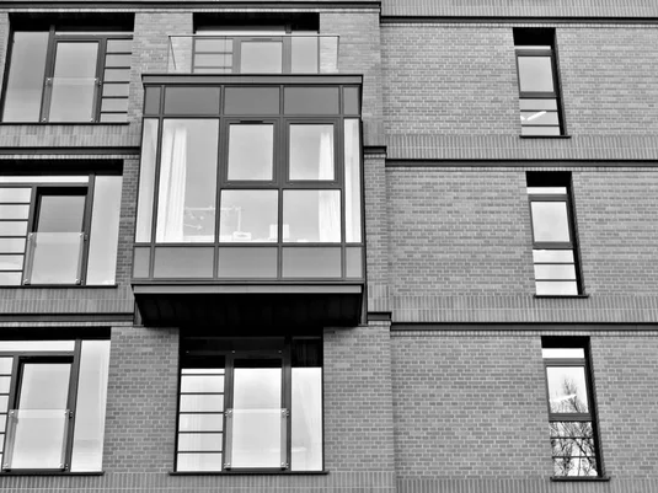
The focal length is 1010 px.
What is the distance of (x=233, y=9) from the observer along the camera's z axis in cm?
1803

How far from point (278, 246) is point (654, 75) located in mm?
7693

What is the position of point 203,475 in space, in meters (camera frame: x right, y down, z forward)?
(-1.81, 3.30, 14.63)

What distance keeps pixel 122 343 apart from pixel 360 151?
4.77 meters

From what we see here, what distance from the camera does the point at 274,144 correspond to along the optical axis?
15843mm

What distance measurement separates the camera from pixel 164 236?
15.3 m

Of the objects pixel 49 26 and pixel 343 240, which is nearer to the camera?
pixel 343 240

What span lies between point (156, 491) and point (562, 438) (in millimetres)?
6169

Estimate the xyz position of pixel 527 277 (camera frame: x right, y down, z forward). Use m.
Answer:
(3.21, 0.50, 16.44)

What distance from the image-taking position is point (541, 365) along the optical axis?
15908 millimetres

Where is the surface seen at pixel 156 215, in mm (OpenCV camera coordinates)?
(-2617, -467, 15420)

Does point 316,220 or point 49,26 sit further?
point 49,26

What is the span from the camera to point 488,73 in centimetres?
1794

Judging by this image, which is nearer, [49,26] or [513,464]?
[513,464]

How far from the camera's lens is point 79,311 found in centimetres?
1571

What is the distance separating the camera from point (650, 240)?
1672cm

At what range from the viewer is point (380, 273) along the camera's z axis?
52.8 feet

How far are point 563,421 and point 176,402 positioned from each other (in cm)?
594

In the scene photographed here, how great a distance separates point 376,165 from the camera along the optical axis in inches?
663

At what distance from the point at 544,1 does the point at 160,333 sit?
921 cm

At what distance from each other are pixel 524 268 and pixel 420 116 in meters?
3.25
